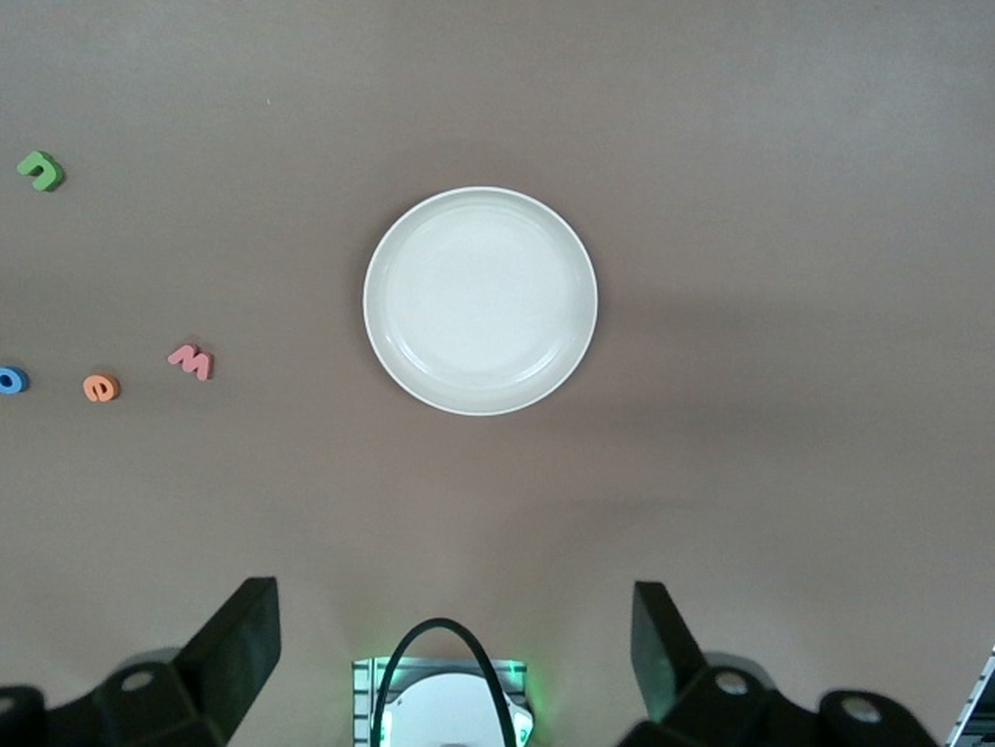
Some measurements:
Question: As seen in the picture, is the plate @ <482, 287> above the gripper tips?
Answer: yes

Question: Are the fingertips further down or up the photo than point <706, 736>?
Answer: up

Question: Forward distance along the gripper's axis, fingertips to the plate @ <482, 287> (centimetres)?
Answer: around 37.3 cm

